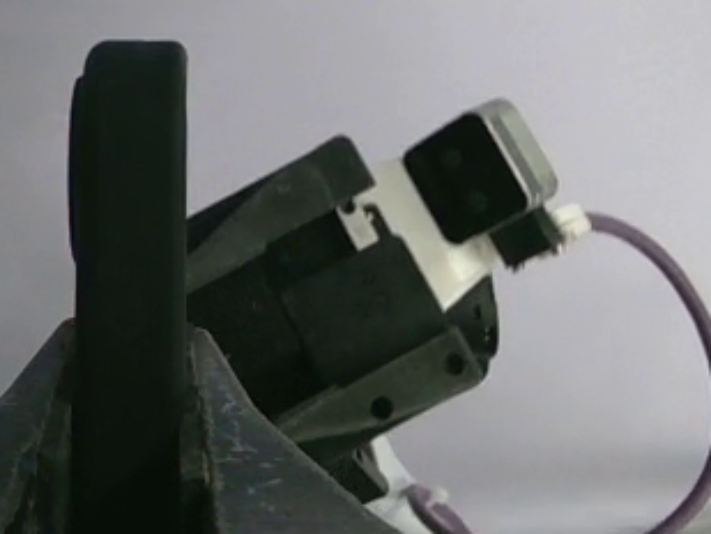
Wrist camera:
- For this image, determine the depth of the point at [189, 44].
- 808 mm.
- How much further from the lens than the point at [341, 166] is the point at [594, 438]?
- 628 mm.
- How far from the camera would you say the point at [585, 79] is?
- 872 mm.
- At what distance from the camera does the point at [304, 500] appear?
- 84 mm.
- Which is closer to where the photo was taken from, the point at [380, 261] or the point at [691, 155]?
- The point at [380, 261].
